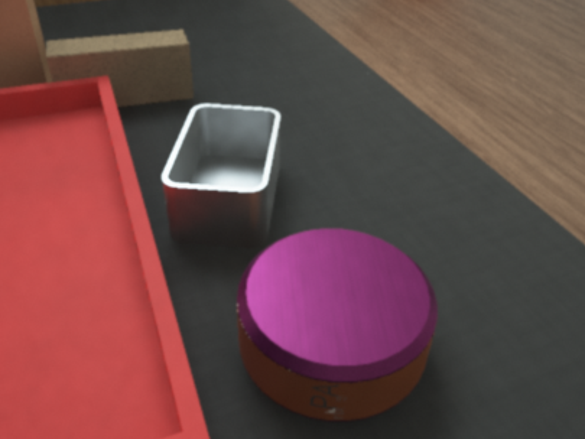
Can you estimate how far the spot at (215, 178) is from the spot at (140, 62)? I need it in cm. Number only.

11.6

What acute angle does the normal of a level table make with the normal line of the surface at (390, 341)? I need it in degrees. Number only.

0

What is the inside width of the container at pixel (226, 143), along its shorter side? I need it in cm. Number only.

4.9

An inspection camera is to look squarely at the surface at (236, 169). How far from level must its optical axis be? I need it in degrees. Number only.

90

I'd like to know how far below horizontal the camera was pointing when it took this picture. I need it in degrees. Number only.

40

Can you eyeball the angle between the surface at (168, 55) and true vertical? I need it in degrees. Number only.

0

